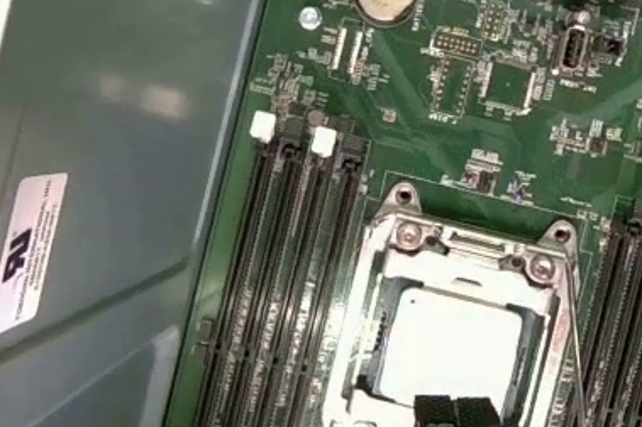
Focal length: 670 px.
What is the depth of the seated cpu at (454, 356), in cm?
22.7
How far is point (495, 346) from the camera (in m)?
0.224
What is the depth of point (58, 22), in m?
0.118
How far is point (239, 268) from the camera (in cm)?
23.0
